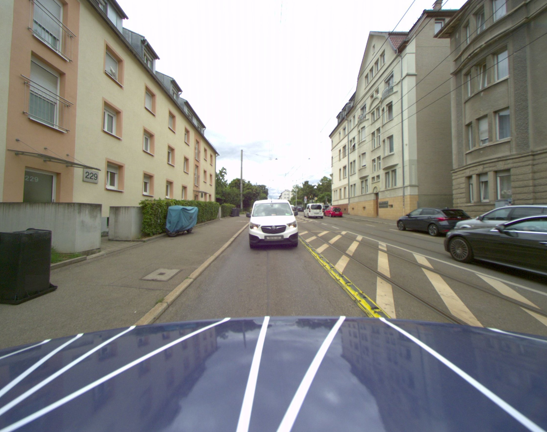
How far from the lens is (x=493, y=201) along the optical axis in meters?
12.3

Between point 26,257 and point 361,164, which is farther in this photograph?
point 361,164

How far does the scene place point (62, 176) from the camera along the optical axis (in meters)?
7.70

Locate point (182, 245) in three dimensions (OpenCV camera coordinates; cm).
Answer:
(-352, 112, 855)

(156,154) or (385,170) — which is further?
(385,170)

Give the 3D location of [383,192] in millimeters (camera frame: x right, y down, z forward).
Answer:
(11400, -2449, 23496)

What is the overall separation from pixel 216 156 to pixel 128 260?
26.3 metres

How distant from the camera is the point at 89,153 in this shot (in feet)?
29.0

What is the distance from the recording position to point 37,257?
3367 millimetres

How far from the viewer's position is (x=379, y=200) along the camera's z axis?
24.4m

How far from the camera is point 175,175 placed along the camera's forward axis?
1716 cm

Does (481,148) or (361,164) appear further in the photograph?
(361,164)

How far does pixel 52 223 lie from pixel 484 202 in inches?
755

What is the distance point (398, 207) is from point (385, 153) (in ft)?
19.4

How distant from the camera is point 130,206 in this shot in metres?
11.7

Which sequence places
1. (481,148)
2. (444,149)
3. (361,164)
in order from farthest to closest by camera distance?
(361,164), (444,149), (481,148)

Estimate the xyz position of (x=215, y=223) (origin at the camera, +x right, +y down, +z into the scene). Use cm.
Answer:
(-466, 59, 1771)

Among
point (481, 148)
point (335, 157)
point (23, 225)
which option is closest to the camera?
point (23, 225)

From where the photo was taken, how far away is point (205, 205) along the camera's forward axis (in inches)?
630

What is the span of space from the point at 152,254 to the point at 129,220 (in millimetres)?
1961

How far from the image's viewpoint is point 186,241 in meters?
9.53

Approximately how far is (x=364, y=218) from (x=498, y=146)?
1546cm

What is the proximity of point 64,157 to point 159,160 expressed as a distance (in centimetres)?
710
